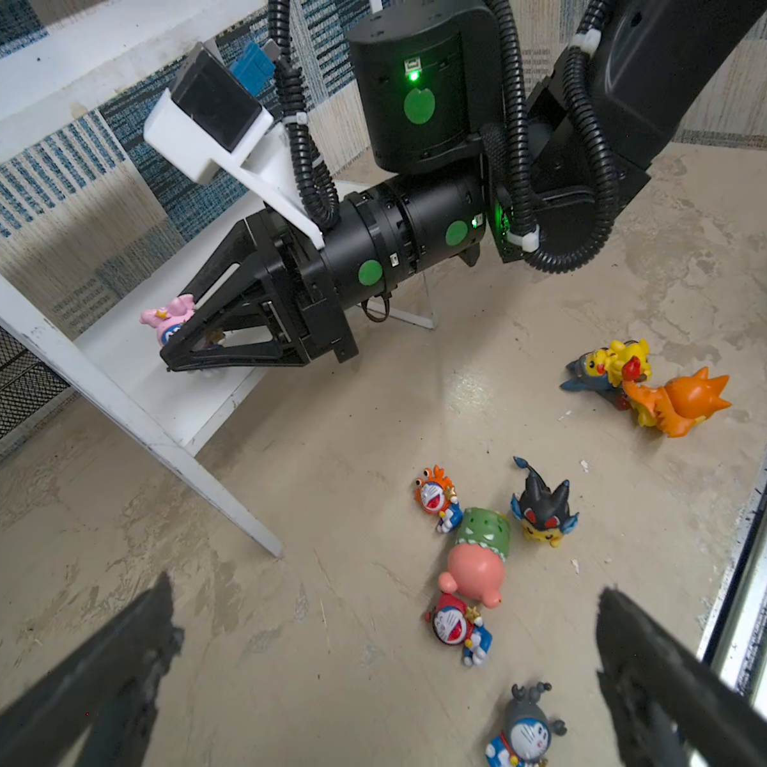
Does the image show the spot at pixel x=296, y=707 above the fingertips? No.
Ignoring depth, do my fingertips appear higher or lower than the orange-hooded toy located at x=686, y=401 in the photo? In the photo, the fingertips appear lower than the orange-hooded toy located at x=686, y=401.
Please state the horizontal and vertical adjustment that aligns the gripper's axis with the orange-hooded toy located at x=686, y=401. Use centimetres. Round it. You'd move 25 cm right and 9 cm down.
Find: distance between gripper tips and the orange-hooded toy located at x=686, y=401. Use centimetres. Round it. Distance is 35 cm.
